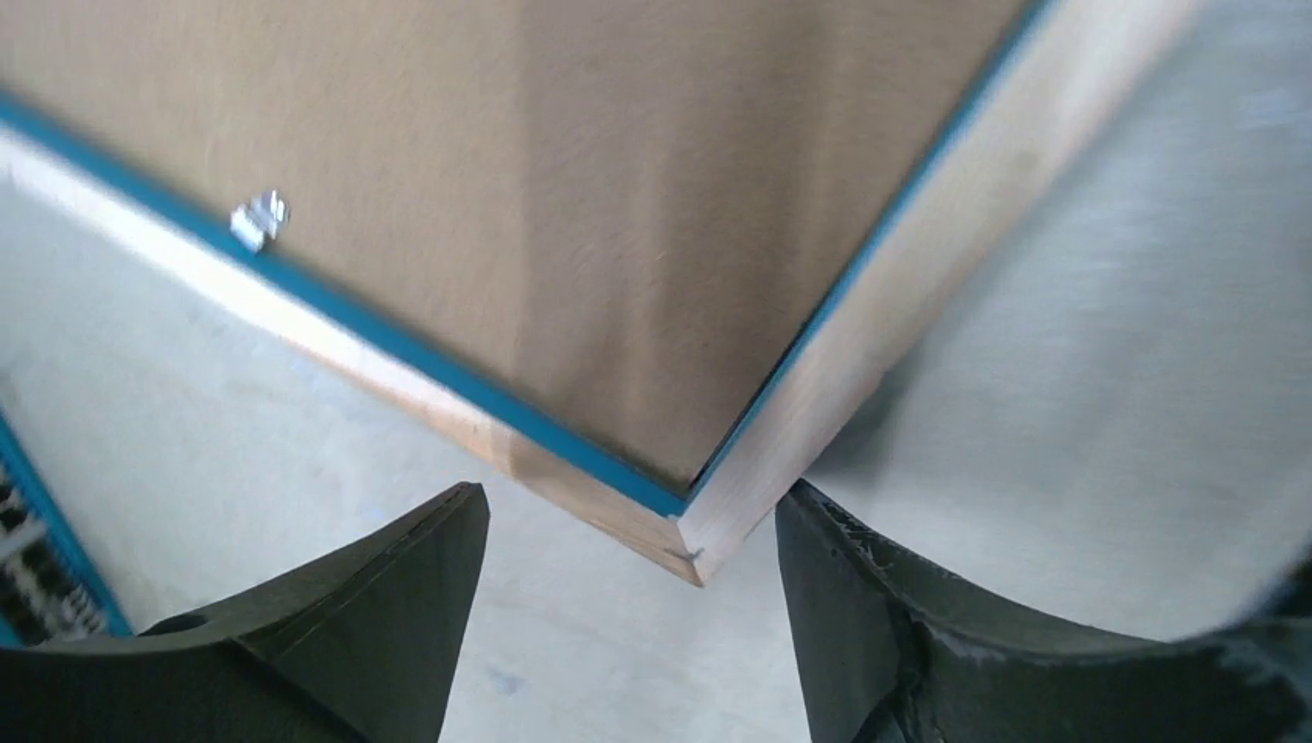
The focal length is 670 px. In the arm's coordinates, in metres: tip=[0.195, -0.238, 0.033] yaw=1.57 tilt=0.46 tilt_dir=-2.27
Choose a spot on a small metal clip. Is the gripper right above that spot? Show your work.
Small metal clip: at (262, 215)
Where the gripper would land: (653, 455)
Error right in the image: about -0.097 m
Error up in the image: about 0.049 m
Image right, in the arm's axes = (cos(yaw), sin(yaw)) = (cos(1.57), sin(1.57)) = (0.001, 1.000)
Image up, in the arm's axes = (-sin(yaw), cos(yaw)) = (-1.000, 0.001)
Move = error right * image right + error up * image up = -0.097 * (0.001, 1.000) + 0.049 * (-1.000, 0.001) = (-0.049, -0.097) m
Target = tip + move = (0.195, -0.238) + (-0.049, -0.097) = (0.146, -0.335) m
Distance to move = sqrt((-0.049)^2 + (-0.097)^2) = 0.109 m
Lined up (within 0.02 m)? 0.109 >= 0.02, so no
